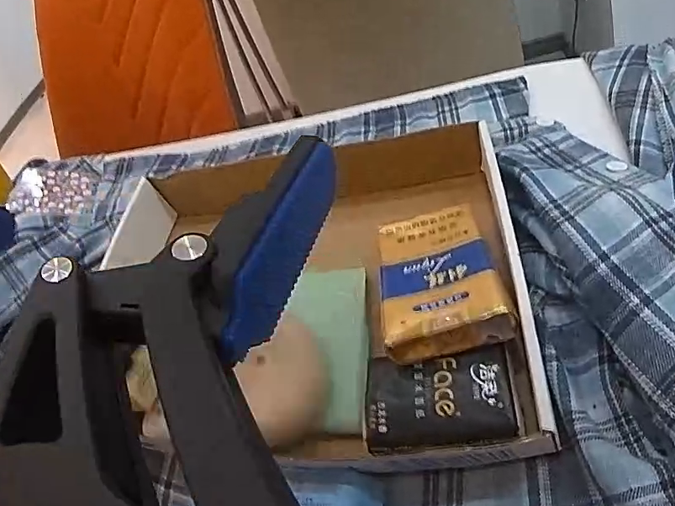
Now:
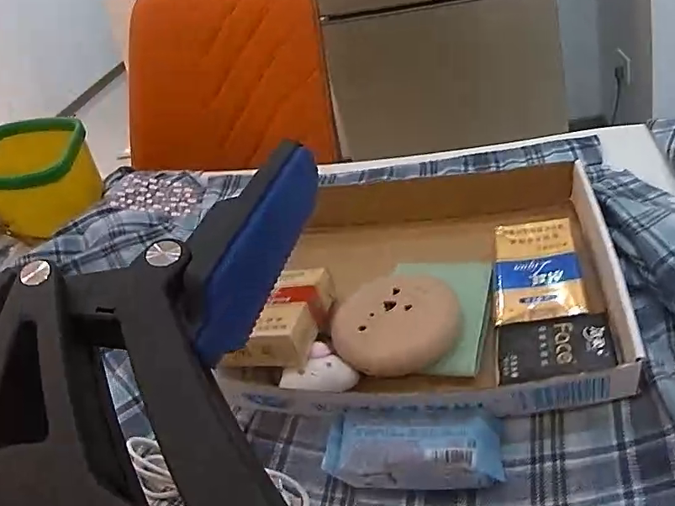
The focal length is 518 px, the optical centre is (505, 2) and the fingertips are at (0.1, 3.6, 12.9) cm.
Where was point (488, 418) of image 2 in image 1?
[363, 480]
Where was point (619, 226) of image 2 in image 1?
[537, 213]
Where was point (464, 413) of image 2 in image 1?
[329, 478]
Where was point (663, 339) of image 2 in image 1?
[595, 374]
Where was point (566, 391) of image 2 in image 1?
[457, 459]
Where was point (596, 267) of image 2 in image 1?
[508, 266]
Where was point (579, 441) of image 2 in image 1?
out of view
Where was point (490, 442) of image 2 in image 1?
out of view
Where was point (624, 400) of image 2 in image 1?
[540, 458]
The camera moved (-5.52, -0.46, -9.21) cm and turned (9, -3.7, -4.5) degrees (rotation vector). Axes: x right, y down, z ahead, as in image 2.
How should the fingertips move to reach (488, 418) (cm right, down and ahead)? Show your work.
Match in image 1: (363, 480)
Lens distortion: too large to triangulate
Estimated depth ≈ 19.7 cm
Right of the camera ≈ -0.8 cm
Down from the camera ≈ 20.8 cm
From the fingertips = (right, down, depth) - fingertips = (-0.8, 20.8, 19.7) - (0.1, 3.6, 12.9) = (-0.9, 17.2, 6.8) cm
If I closed now, would that point be between the fingertips? no
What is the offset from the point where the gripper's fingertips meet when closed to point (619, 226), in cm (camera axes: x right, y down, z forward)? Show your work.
Match in image 1: (537, 213)
Lens distortion: too large to triangulate
Estimated depth ≈ 32.0 cm
Right of the camera ≈ 7.7 cm
Down from the camera ≈ 15.1 cm
From the fingertips = (right, down, depth) - fingertips = (7.7, 15.1, 32.0) - (0.1, 3.6, 12.9) = (7.6, 11.5, 19.1) cm
If I closed now, would that point be between the fingertips? no
